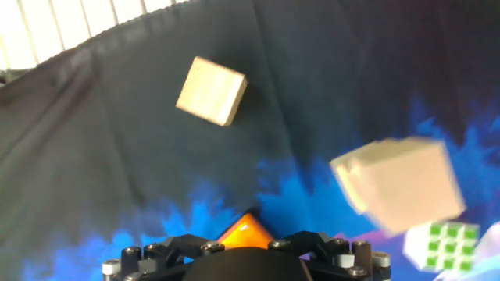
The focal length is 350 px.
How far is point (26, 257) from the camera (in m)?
0.471
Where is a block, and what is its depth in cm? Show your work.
Pixel: (214, 87)
Opposite edges: (202, 117), (222, 66)
Apparent size = √((222 − 202)² + (117 − 66)²) = 55 px
Actual size ≈ 6.1 cm
Depth = focal length × actual size ÷ apparent size = 350 × 6.1 ÷ 55 = 38.8 cm
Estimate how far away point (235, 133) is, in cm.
45.3
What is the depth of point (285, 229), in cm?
45.6
